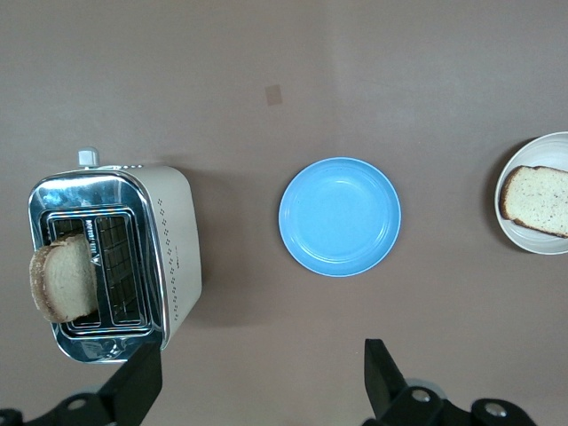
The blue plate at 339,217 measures 7.9 inches across.
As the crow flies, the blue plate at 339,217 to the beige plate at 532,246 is 12.9 inches.
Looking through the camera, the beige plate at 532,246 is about 22.5 inches away.
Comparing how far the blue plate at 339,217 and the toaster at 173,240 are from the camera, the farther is the blue plate.
